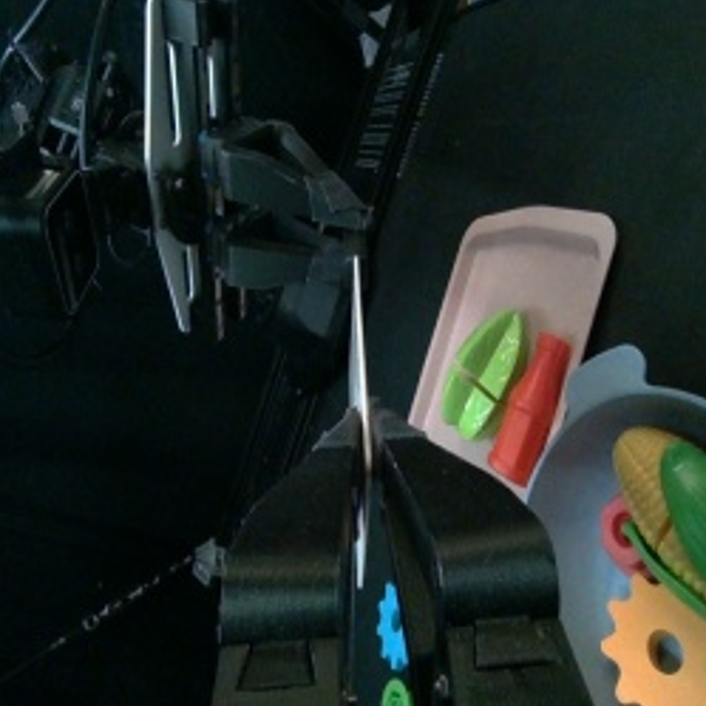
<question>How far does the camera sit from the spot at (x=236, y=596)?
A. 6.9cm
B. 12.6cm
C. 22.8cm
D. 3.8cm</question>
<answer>A. 6.9cm</answer>
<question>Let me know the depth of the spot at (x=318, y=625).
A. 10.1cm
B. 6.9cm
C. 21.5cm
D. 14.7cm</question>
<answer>B. 6.9cm</answer>
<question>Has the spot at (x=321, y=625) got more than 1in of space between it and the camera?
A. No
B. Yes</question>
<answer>B. Yes</answer>
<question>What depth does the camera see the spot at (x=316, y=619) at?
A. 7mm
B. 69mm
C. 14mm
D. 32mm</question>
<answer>B. 69mm</answer>
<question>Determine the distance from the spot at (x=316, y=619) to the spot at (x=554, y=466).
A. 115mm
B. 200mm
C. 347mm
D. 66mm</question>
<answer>B. 200mm</answer>
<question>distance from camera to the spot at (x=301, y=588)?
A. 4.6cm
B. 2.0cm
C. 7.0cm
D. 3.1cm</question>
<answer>C. 7.0cm</answer>
